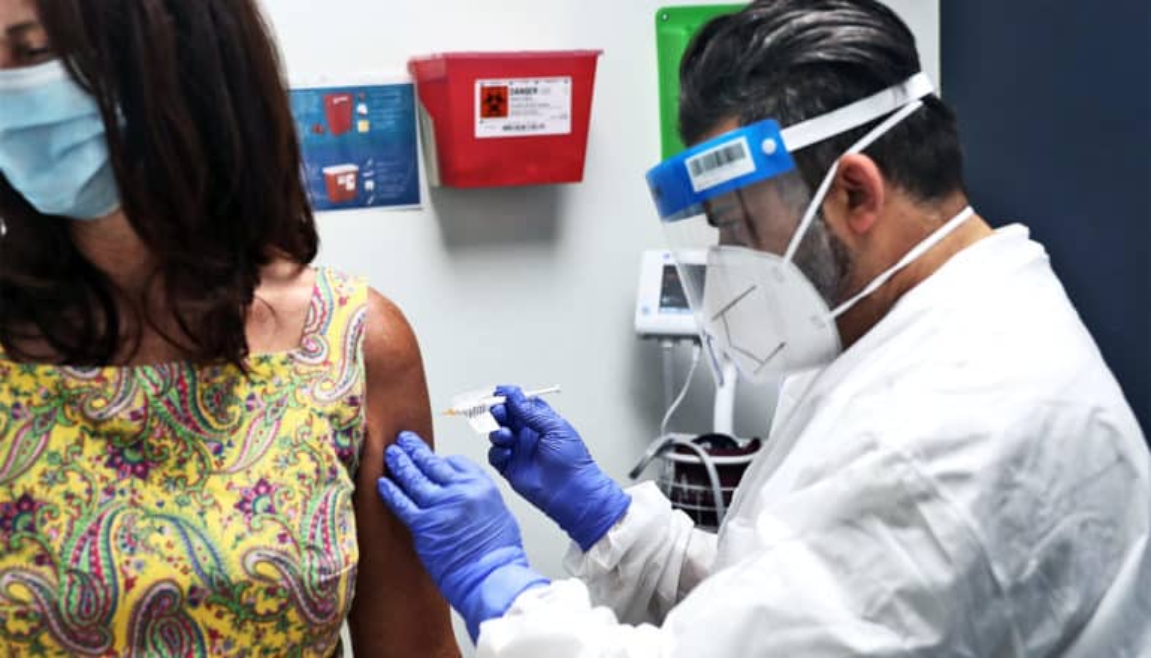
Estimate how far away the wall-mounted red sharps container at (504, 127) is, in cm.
224.0
